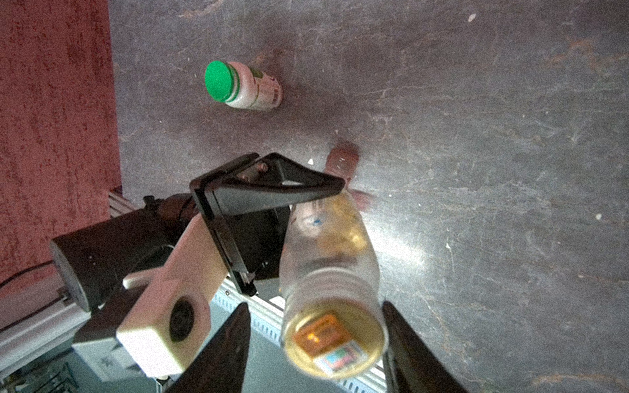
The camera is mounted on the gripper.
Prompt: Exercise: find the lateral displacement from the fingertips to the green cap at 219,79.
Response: From here, 10.0 centimetres to the left.

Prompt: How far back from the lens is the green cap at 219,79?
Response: Maybe 25.1 centimetres.

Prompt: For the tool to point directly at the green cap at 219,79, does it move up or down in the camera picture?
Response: The answer is up.

